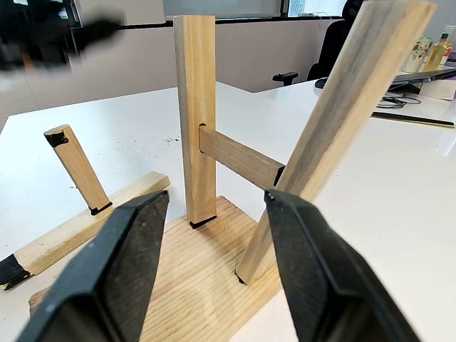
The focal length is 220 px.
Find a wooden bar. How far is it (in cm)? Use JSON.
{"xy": [194, 30], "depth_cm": 18.0}
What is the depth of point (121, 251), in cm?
6.1
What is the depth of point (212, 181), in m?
0.247
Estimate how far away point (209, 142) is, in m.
0.210
